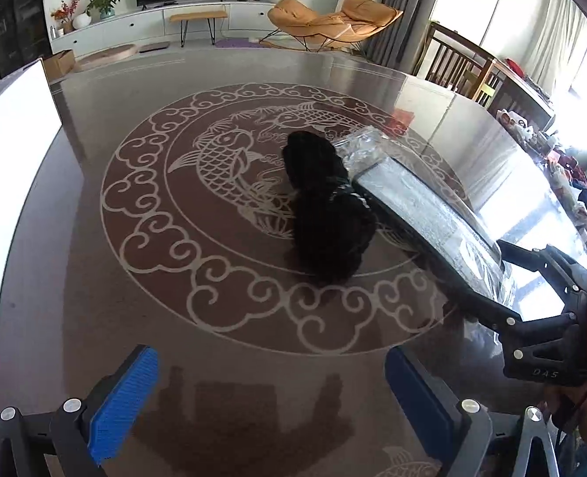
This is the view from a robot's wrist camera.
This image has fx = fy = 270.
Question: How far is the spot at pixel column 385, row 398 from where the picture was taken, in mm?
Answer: The camera sees the spot at pixel column 385, row 398 at a depth of 123 millimeters.

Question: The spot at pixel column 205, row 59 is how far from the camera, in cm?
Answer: In camera coordinates, the spot at pixel column 205, row 59 has a depth of 34.7 centimeters.

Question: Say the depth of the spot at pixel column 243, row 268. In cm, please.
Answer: The camera is separated from the spot at pixel column 243, row 268 by 15.3 centimeters.

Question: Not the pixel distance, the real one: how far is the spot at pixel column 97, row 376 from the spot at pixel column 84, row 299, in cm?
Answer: The spot at pixel column 84, row 299 lies at a distance from the spot at pixel column 97, row 376 of about 4.7 centimeters.

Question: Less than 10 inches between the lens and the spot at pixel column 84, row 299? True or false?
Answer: True.

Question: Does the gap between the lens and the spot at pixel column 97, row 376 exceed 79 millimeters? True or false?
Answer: True.

